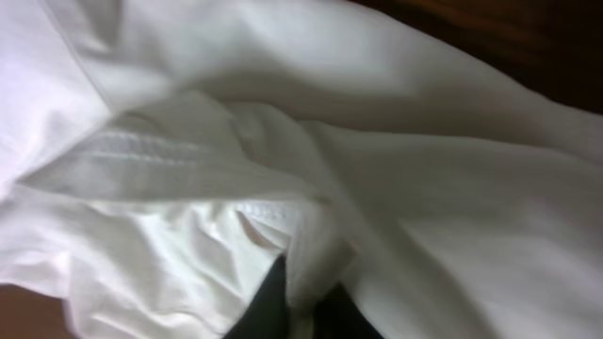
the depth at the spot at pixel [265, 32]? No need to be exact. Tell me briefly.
118 mm.
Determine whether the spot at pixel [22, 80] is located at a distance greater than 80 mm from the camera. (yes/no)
yes
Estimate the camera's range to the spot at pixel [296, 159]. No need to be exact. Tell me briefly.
Maybe 122 mm.
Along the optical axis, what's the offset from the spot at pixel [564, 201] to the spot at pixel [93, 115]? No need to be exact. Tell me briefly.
29 mm behind.
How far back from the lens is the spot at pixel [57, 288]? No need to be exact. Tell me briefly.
About 175 mm.
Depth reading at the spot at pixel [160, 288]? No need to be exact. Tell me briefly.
Maybe 150 mm.
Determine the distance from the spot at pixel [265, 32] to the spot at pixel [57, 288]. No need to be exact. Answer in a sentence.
They're about 184 mm apart.
